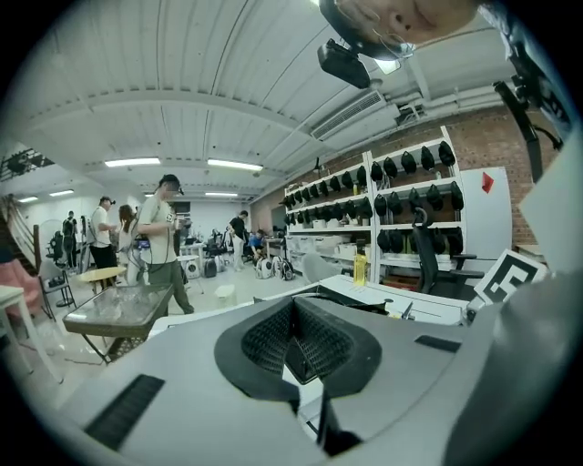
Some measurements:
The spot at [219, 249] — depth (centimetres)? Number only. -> 438.7
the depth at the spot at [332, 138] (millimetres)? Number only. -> 2159
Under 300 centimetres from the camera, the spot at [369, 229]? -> Yes.
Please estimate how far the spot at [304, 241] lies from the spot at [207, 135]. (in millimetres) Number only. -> 2879
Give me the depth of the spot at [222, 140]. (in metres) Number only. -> 2.406
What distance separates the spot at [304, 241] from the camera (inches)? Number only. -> 104.8
